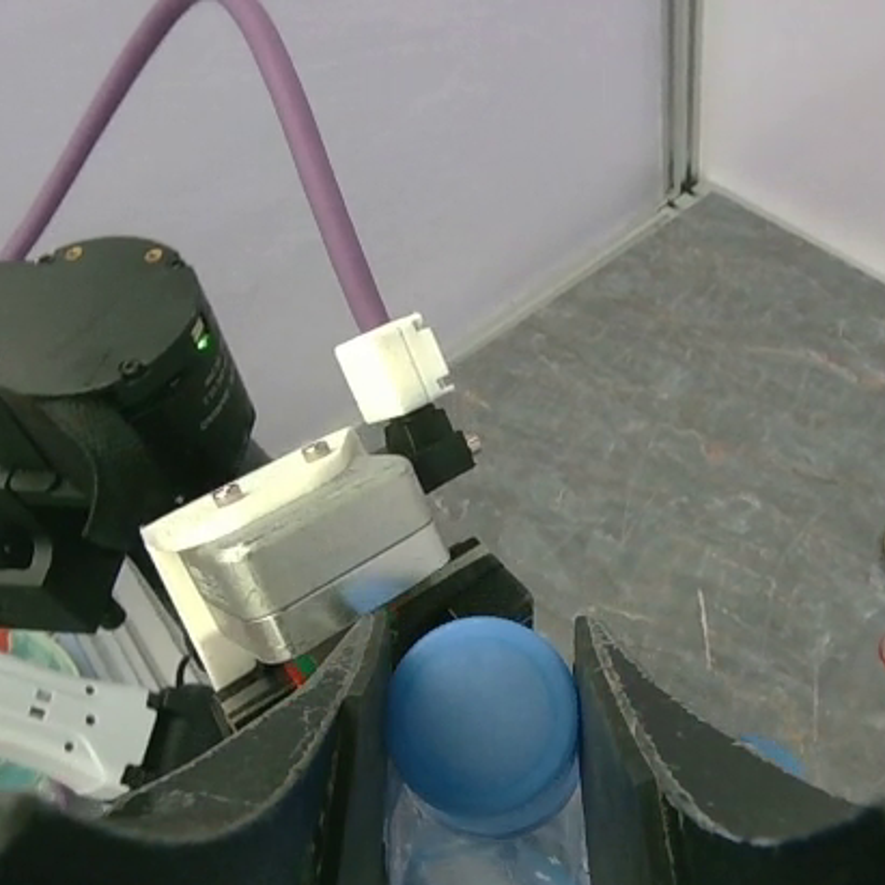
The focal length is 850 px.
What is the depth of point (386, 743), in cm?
12.7
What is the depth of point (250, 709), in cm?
19.7
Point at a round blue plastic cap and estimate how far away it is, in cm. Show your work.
Position in the image: (483, 722)
Endpoints: (482, 619), (482, 834)
Span in pixels = 834 - 619 = 215 px
Real span ~ 3.3 cm
Distance = focal length * real span / span in pixels = 850 * 3.3 / 215 = 13.0 cm
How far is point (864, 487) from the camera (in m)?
0.696
